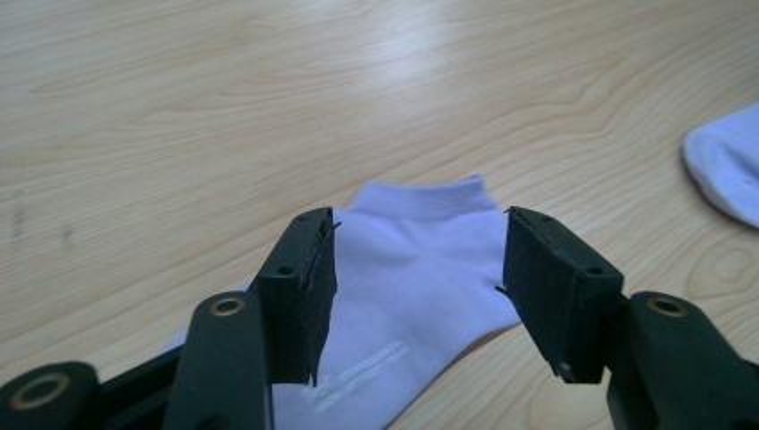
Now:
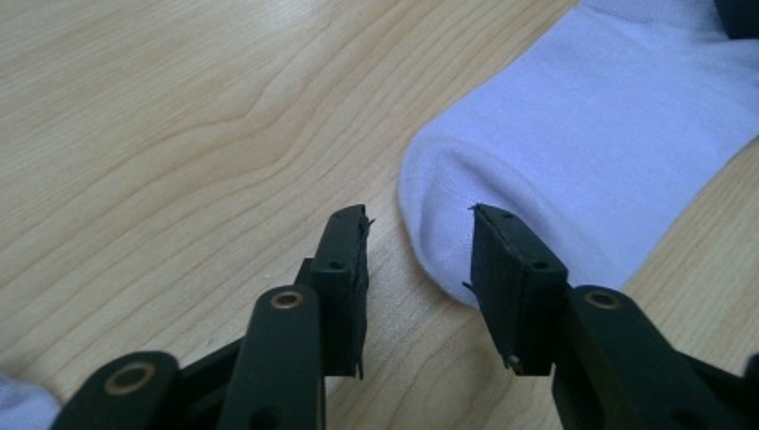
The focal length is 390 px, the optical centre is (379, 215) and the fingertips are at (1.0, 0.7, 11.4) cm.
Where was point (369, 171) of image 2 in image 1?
[660, 146]
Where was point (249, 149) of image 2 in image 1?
[581, 121]
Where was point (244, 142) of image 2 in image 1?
[577, 117]
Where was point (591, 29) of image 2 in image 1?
out of view
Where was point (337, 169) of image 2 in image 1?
[638, 142]
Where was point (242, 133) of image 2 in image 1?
[574, 112]
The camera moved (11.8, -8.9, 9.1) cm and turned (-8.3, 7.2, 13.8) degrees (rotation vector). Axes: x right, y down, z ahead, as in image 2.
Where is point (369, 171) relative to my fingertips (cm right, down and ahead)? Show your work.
Same point in image 1: (660, 146)
Lens distortion: small
With the camera's turn undone = (660, 146) rotated by (8.3, -7.2, -13.8) degrees = (573, 35)
Disparity in x = 573 − 369 = 204 px
Pixels from centre = 573 − 379 = 194 px
Depth = (focal length × move right − pixels from centre × move ahead) / disparity = (390 × 11.8 − 194 × 9.1) / 204 = (4602 − 1765.4) / 204 = 2836.6 / 204 = 13.9 cm
Right of the camera = (x − centre x) × depth / focal length = (369 − 379) × 13.9 / 390 = -0.4 cm
Down from the camera = (y − centre y) × depth / focal length = (171 − 215) × 13.9 / 390 = -1.6 cm
From the fingertips = (right, down, depth) − fingertips = (-0.4, -1.6, 13.9) − (1.0, 0.7, 11.4) = (-1.4, -2.3, 2.5) cm
Between the fingers? no
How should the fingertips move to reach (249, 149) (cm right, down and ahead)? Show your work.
Same point in image 1: (581, 121)
Lens distortion: small
With the camera's turn undone = (581, 121) rotated by (8.3, -7.2, -13.8) degrees = (497, 25)
Disparity in x = 497 − 249 = 248 px
Pixels from centre = 497 − 379 = 118 px
Depth = (focal length × move right − pixels from centre × move ahead) / disparity = (390 × 11.8 − 118 × 9.1) / 248 = (4602 − 1073.8) / 248 = 3528.2 / 248 = 14.2 cm
Right of the camera = (x − centre x) × depth / focal length = (249 − 379) × 14.2 / 390 = -4.7 cm
Down from the camera = (y − centre y) × depth / focal length = (149 − 215) × 14.2 / 390 = -2.4 cm
From the fingertips = (right, down, depth) − fingertips = (-4.7, -2.4, 14.2) − (1.0, 0.7, 11.4) = (-5.7, -3.1, 2.8) cm
Between the fingers? no
